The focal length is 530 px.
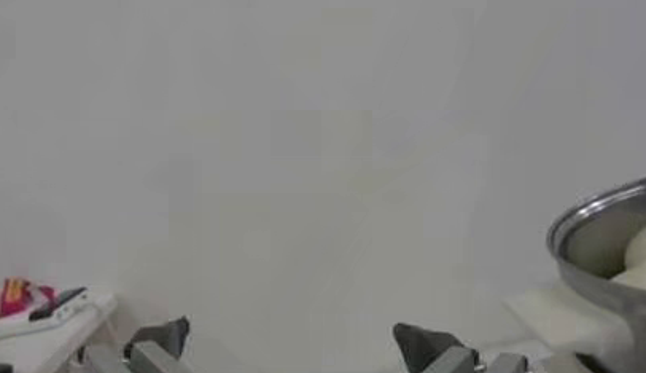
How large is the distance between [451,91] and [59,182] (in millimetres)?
504

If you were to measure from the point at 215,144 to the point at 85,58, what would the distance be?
0.639 ft

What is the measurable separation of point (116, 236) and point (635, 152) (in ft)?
2.11

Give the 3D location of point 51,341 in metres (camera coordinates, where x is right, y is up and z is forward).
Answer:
(-0.297, -0.170, 0.541)

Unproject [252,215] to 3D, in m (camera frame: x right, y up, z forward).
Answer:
(-0.091, -0.038, 0.660)

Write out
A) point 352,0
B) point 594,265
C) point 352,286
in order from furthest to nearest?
point 352,286
point 352,0
point 594,265

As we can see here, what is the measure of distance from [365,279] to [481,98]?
261 millimetres

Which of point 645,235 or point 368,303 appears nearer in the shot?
point 645,235

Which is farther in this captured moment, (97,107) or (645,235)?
(97,107)

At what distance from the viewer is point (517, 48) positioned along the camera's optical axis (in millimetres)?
633

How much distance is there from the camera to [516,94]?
642 mm

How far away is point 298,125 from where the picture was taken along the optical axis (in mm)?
645

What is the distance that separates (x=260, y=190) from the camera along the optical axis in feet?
2.15

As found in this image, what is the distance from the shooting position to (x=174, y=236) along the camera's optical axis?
0.66 metres

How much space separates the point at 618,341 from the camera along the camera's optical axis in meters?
0.31

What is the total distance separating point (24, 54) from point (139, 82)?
0.498 ft

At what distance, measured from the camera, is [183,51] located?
63.1 cm

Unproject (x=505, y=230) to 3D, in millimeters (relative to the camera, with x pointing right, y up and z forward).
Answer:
(222, -54, 665)

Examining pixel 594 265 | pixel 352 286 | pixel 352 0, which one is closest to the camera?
pixel 594 265

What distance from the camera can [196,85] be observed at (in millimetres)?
637

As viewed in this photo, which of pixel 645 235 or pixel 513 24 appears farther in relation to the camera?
pixel 513 24

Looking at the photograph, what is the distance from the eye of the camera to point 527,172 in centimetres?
65.5

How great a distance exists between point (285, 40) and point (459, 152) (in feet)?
0.81
